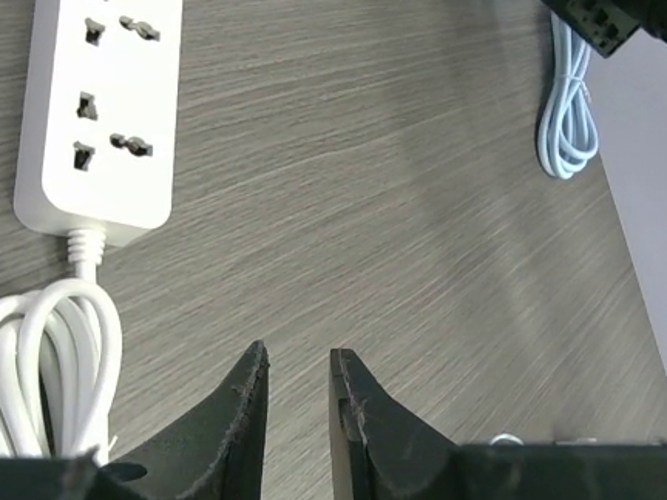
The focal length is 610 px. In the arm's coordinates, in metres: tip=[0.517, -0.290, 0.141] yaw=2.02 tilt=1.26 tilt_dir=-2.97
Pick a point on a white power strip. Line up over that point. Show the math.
White power strip: at (98, 77)
Where the gripper would land: (102, 391)
Offset right in the image ≈ -0.028 m
Offset up in the image ≈ 0.111 m
Image right, in the arm's axes = (cos(yaw), sin(yaw)) = (cos(2.02), sin(2.02)) = (-0.434, 0.901)
Image up, in the arm's axes = (-sin(yaw), cos(yaw)) = (-0.901, -0.434)
Move = offset right × image right + offset up × image up = -0.028 × (-0.434, 0.901) + 0.111 × (-0.901, -0.434) = (-0.088, -0.073) m
New position = tip + move = (0.517, -0.290) + (-0.088, -0.073) = (0.429, -0.363) m
Distance to move = √((-0.088)² + (-0.073)²) = 0.114 m
Lined up to begin with (within 0.02 m)? 0.114 ≥ 0.02, so no
